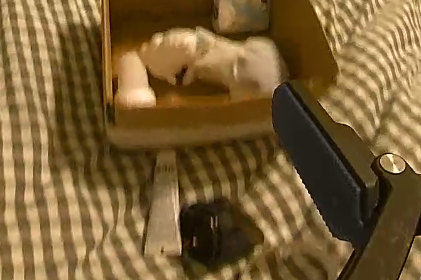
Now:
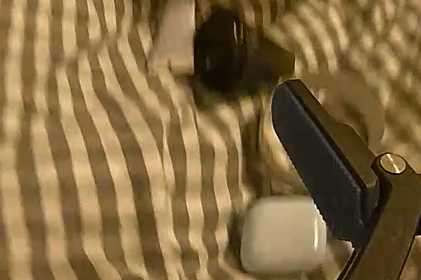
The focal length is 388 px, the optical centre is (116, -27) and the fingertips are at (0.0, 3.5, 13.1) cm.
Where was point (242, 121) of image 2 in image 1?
out of view
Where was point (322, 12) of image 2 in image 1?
[289, 175]
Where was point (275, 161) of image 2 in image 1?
out of view
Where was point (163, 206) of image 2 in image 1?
out of view
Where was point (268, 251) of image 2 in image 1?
out of view
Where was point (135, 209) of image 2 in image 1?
out of view
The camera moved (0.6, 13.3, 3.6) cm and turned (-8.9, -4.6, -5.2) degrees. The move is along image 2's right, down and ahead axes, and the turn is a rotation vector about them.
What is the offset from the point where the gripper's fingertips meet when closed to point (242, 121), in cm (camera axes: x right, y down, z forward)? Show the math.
In image 1: out of view, so can't triangulate
Depth ≈ 23.0 cm
Right of the camera ≈ 8.2 cm
Down from the camera ≈ 9.6 cm
From the fingertips = (right, down, depth) - fingertips = (8.2, 9.6, 23.0) - (0.0, 3.5, 13.1) = (8.2, 6.1, 9.9) cm
Is that point where the fingertips would close? no
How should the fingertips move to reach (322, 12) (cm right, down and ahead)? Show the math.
In image 1: (289, 175)
Lens distortion: too large to triangulate
Depth ≈ 29.4 cm
Right of the camera ≈ 17.4 cm
Down from the camera ≈ 3.3 cm
From the fingertips = (right, down, depth) - fingertips = (17.4, 3.3, 29.4) - (0.0, 3.5, 13.1) = (17.4, -0.2, 16.3) cm
Is that point where the fingertips would close? no
